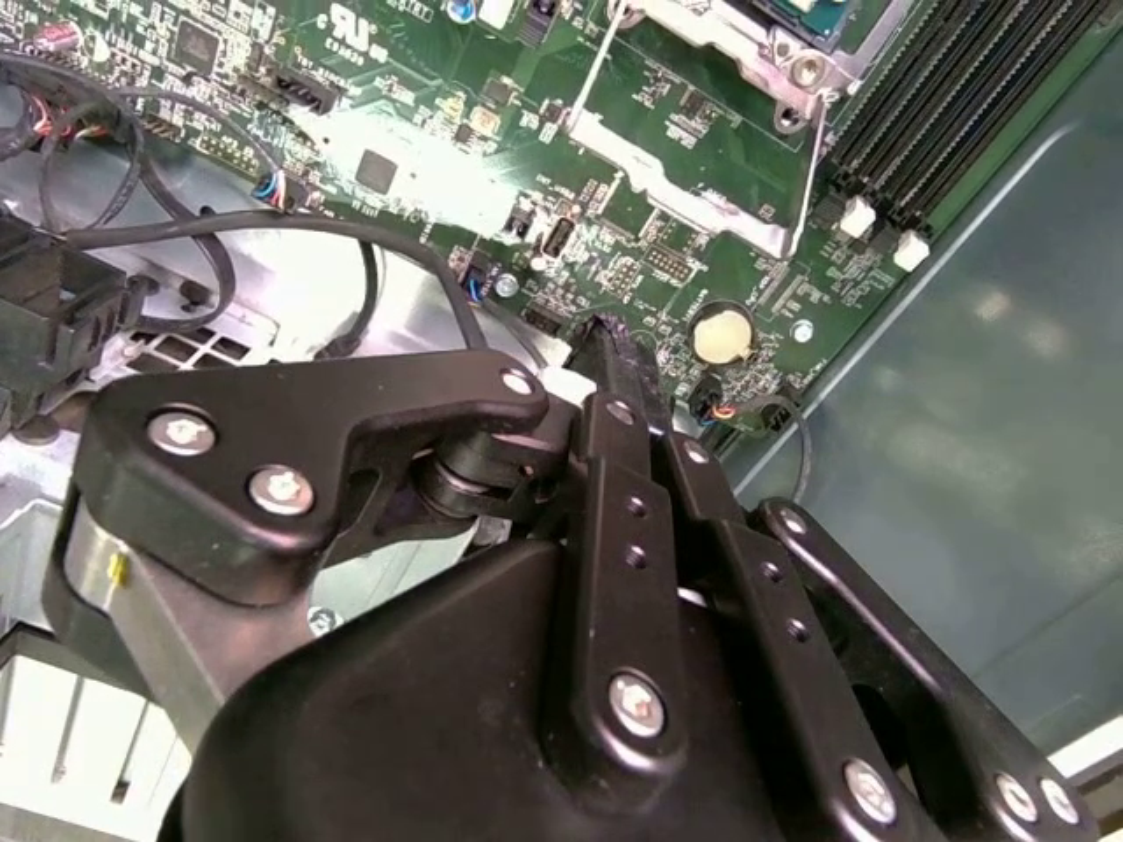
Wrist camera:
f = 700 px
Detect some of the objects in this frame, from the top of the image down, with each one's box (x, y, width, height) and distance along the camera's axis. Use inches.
- green motherboard: [0, 0, 1118, 405], 8.1 in
- black memory slot: [909, 0, 203, 219], 7.3 in
- black memory slot: [877, 0, 181, 202], 7.6 in
- black memory slot: [862, 0, 157, 191], 7.6 in
- black memory slot: [832, 0, 142, 170], 7.7 in
- black plastic part: [270, 67, 70, 47], 7.8 in
- black cable: [137, 154, 100, 179], 8.6 in
- black plastic part: [0, 218, 144, 219], 6.7 in
- black cable: [316, 240, 63, 120], 10.2 in
- black plastic part: [74, 351, 473, 254], 3.5 in
- black plastic part: [688, 372, 35, 51], 9.4 in
- black cable: [739, 395, 75, 108], 9.9 in
- black plastic part: [181, 542, 600, 300], 2.4 in

